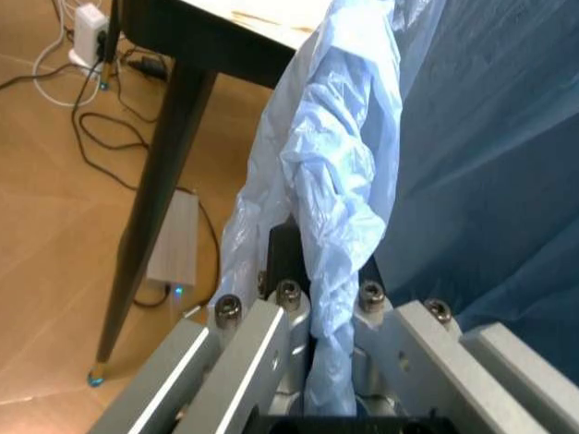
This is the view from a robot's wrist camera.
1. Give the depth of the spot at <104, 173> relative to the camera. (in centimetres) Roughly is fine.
Maybe 93 cm.
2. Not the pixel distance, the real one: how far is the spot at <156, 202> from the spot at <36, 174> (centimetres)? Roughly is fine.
They're about 67 cm apart.
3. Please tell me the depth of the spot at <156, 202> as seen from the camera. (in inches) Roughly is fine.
About 16 in from the camera.
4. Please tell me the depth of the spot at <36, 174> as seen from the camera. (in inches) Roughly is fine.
33 in, roughly.
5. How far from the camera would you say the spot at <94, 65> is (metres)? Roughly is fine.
That's 1.03 m.
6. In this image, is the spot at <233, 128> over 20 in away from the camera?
Yes
